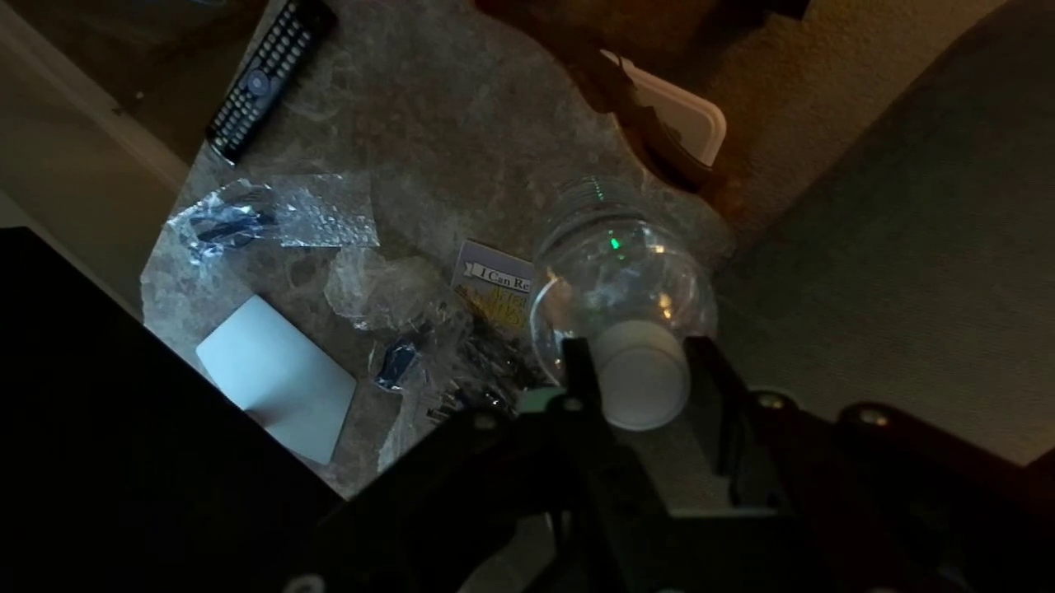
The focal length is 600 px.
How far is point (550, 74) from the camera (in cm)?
58.3
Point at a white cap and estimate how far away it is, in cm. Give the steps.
Pixel: (639, 355)
Opposite edges: (631, 321), (653, 427)
Span in the image = sqrt((653 - 631)^2 + (427 - 321)^2) = 108 px
True span: about 3.0 cm
Depth = focal length * true span / span in the image = 600 * 3.0 / 108 = 16.7 cm
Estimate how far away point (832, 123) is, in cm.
104.1
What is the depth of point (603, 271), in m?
0.21
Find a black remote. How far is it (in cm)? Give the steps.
Pixel: (287, 56)
Opposite edges: (248, 63), (284, 89)
Span in the image = sqrt((284 - 248)^2 + (89 - 63)^2) = 44 px
True span: about 4.6 cm
Depth = focal length * true span / span in the image = 600 * 4.6 / 44 = 62.7 cm
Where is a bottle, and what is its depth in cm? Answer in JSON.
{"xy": [621, 282], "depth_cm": 20.2}
